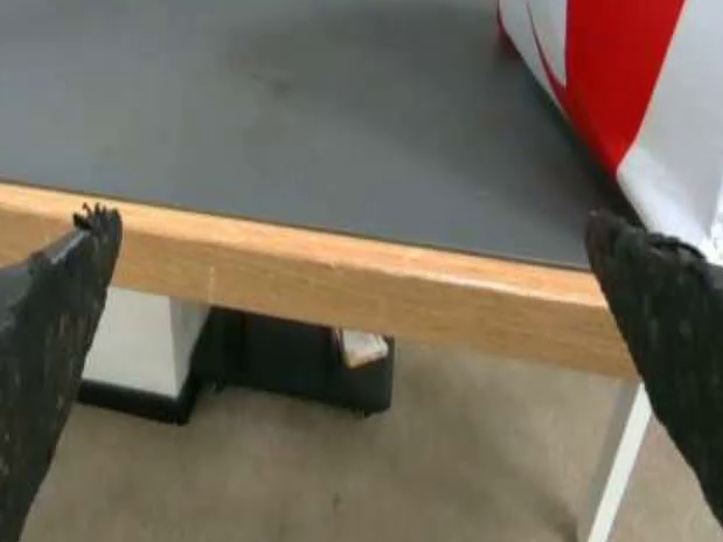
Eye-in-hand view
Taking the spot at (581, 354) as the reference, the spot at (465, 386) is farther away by 115.1 cm.
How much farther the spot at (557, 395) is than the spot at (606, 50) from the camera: 118.1 cm.
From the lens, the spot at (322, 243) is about 22.9 cm away.
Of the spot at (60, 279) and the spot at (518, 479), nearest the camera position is the spot at (60, 279).
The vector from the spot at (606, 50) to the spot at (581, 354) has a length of 8.7 cm.
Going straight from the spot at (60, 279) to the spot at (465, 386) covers 132.8 cm.
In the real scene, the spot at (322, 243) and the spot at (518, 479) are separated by 107.9 cm, point to point.
